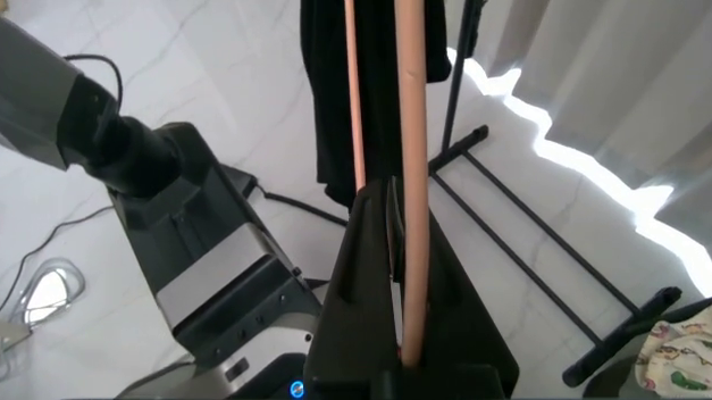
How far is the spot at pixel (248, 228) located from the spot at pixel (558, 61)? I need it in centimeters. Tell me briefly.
roughly 113.7 cm
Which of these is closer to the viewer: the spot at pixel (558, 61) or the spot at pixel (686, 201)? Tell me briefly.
Closer: the spot at pixel (686, 201)
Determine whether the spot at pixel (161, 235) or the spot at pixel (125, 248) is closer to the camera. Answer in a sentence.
The closer one is the spot at pixel (161, 235).
